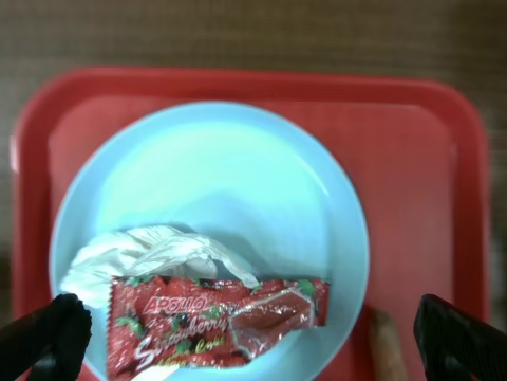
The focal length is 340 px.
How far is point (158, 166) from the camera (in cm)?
20.7
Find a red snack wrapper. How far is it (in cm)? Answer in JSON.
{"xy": [186, 322], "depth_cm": 18.1}
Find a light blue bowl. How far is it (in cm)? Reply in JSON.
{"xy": [212, 168], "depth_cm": 21.3}
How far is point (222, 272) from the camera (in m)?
0.20
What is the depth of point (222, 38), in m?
0.22
